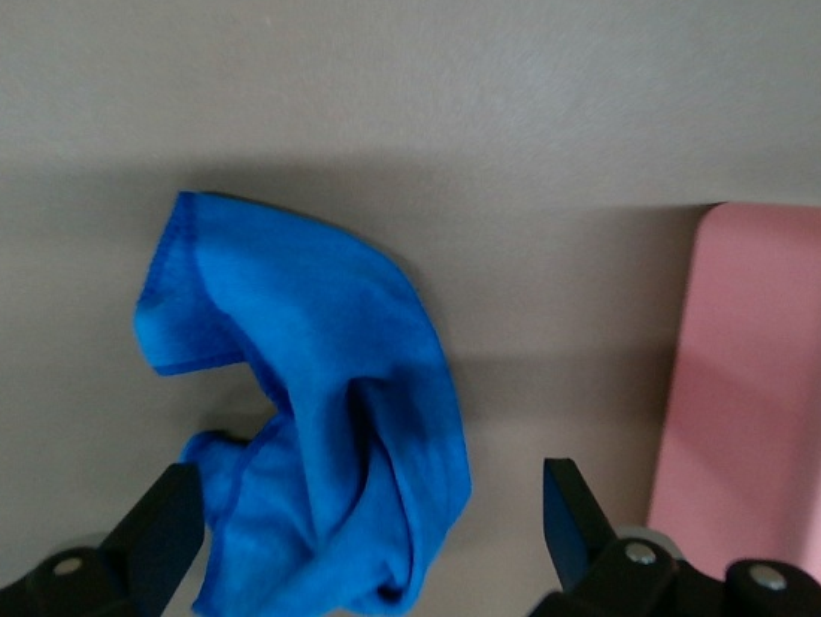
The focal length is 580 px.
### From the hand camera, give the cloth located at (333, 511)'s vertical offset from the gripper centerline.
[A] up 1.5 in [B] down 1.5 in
B

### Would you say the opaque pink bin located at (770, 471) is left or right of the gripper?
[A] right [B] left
A

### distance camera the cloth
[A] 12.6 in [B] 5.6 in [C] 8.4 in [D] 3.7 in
C

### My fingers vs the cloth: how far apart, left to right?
Left 0.7 in.

